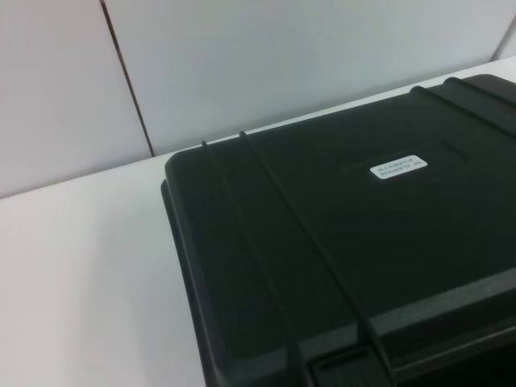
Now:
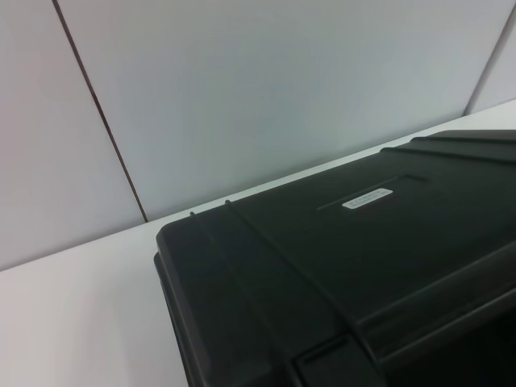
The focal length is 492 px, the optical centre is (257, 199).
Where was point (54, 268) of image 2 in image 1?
[56, 198]
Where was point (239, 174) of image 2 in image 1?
[253, 110]
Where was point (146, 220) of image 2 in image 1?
[153, 154]
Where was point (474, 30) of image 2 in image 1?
out of view
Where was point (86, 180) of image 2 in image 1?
[92, 103]
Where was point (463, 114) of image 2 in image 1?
[491, 58]
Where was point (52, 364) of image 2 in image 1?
[54, 293]
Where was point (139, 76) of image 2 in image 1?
out of view
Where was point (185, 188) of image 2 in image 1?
[196, 121]
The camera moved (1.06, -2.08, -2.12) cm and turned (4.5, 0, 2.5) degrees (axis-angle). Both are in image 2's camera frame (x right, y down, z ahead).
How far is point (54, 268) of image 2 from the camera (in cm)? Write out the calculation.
In image 1: (56, 198)
Lens distortion: small
Corrected for the turn = (56, 198) rotated by (-4.5, 0, -2.5) degrees = (56, 246)
Parallax in y = 246 - 268 = -22 px
Pixels from centre = 246 - 199 = 47 px
Depth = (focal length · move down - pixels from centre · move ahead) / parallax = (492 · (-2.08) - 47 · (-2.12)) / (-22) = (-1023.36 - (-99.64)) / (-22) = -923.72 / (-22) = 42.0 cm
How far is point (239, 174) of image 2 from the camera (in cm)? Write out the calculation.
In image 1: (253, 110)
Lens distortion: small
Corrected for the turn = (253, 110) rotated by (-4.5, 0, -2.5) degrees = (250, 150)
Parallax in y = 150 - 174 = -24 px
Pixels from centre = 150 - 199 = -49 px
Depth = (focal length · move down - pixels from centre · move ahead) / parallax = (492 · (-2.08) - (-49) · (-2.12)) / (-24) = (-1023.36 - 103.88) / (-24) = -1127.24 / (-24) = 47.0 cm
